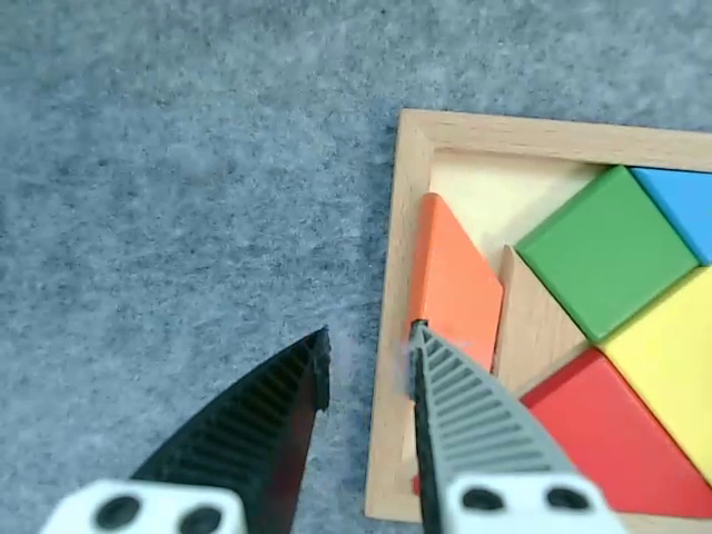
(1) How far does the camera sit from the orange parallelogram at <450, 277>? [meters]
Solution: 0.131
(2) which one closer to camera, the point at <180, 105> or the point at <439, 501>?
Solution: point at <439, 501>
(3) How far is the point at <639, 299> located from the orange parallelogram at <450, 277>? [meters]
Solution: 0.054
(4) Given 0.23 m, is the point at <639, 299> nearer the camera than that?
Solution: yes
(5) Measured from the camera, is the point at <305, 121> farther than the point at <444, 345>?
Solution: yes
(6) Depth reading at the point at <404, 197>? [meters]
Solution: 0.136
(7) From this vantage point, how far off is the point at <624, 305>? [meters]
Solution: 0.139
